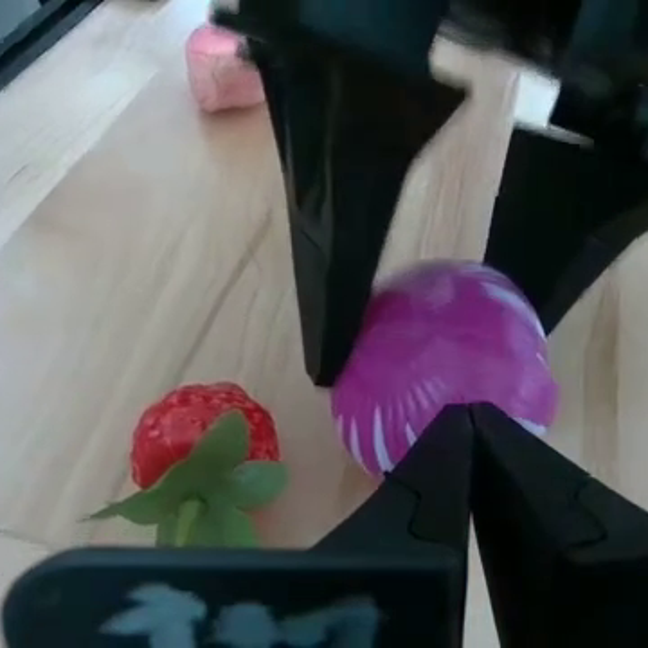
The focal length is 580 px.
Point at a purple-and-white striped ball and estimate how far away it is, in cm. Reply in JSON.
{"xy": [452, 339], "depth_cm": 11.9}
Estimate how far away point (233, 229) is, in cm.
18.8
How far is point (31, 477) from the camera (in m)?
0.14
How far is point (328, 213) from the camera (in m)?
0.11
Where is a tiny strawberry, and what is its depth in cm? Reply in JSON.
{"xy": [209, 474], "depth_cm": 11.8}
